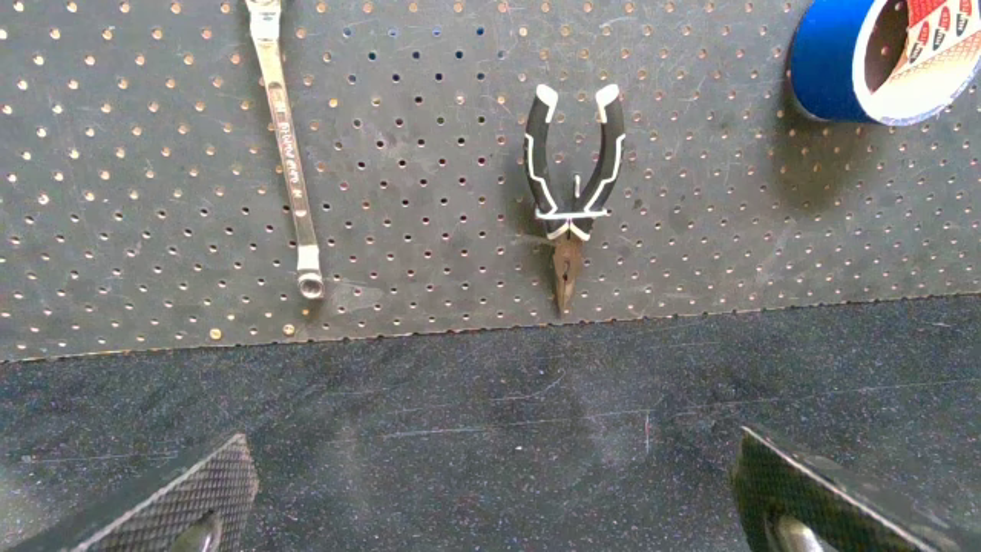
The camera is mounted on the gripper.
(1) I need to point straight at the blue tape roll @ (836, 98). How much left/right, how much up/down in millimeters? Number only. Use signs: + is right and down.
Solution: [+201, -37]
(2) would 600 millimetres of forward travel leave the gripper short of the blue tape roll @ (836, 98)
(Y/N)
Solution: N
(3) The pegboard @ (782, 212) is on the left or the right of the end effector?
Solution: right
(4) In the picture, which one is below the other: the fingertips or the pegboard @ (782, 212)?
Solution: the fingertips
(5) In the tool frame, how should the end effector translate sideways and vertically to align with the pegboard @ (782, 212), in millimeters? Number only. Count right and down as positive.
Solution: [+208, +48]
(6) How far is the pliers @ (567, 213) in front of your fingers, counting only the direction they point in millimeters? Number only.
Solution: 237
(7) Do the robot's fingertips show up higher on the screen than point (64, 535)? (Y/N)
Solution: Y
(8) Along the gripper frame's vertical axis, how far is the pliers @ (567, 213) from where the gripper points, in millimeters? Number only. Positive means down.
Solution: +32
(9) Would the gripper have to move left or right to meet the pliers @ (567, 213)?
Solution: right
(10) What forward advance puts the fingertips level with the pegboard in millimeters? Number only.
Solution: 298
